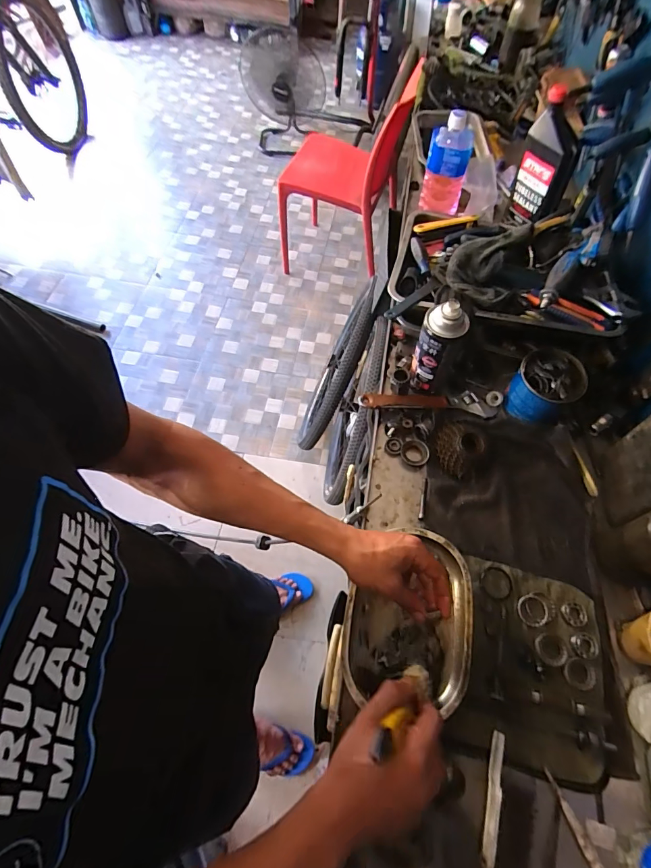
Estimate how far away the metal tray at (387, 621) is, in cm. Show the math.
Opposite edges: (442, 537), (442, 718)
Actual size: about 23.1 cm
Size in the image = 718 - 537 = 181 px
Focal length: about 400 px
Depth = focal length * actual size / size in the image = 400 * 23.1 / 181 = 51.0 cm
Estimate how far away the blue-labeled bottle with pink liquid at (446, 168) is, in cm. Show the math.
Opposite edges: (459, 109), (437, 213)
Actual size: about 21.4 cm
Size in the image = sqrt((459 - 437)^2 + (213 - 109)^2) = 106 px
Depth = focal length * actual size / size in the image = 400 * 21.4 / 106 = 80.8 cm
